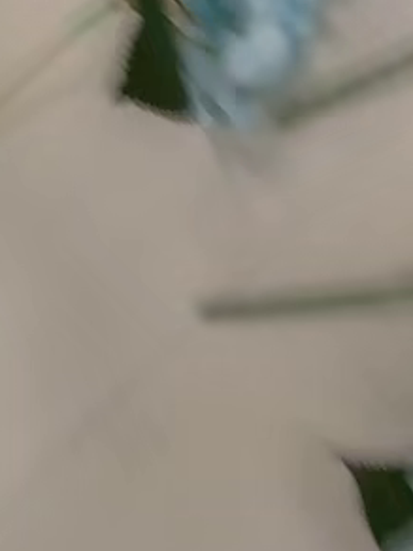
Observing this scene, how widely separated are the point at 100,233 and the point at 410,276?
0.171 metres

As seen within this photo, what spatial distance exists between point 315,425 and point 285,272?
70 millimetres

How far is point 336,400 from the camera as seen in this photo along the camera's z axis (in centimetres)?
32.9

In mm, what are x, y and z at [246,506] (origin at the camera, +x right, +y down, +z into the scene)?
(17, 103, 341)

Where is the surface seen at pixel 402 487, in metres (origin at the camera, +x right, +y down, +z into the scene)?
(0.077, 0.084, 0.306)

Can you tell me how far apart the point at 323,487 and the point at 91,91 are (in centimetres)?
25.5

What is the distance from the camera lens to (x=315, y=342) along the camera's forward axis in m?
0.338

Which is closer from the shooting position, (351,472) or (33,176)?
(351,472)

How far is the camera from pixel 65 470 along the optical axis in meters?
0.395

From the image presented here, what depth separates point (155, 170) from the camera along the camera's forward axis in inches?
15.70

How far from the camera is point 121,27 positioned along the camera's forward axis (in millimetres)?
430

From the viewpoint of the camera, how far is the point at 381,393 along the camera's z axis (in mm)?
320

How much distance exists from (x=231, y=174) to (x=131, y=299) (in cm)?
8.4

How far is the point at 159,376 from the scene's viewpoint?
0.375 metres

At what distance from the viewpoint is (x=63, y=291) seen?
41.6 centimetres

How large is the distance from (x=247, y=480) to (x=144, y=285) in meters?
0.111

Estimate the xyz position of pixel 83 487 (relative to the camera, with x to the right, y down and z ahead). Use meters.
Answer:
(-0.064, 0.110, 0.386)

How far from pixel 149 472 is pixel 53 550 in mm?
73

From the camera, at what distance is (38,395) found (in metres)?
0.413
